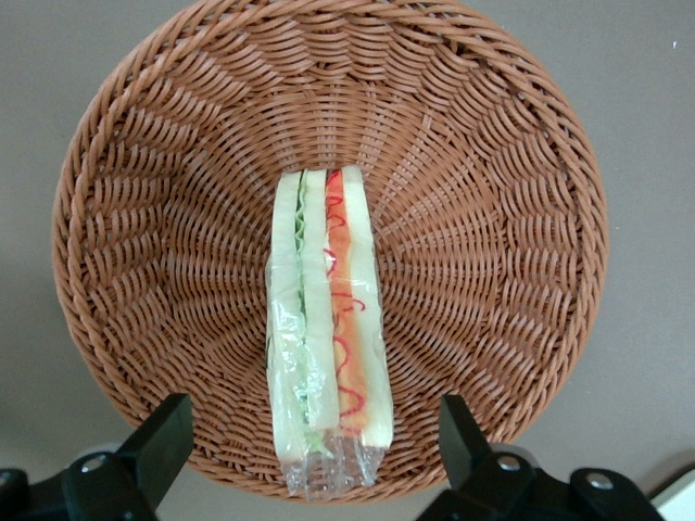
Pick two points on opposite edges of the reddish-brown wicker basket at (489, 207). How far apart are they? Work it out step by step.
Physical size ~ 28.9 cm
Opposite edges: (54, 250), (606, 250)
Apparent size = 606 - 54 = 552 px
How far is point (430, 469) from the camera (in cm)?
26.1
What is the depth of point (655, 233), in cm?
27.5
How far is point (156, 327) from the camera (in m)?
0.27
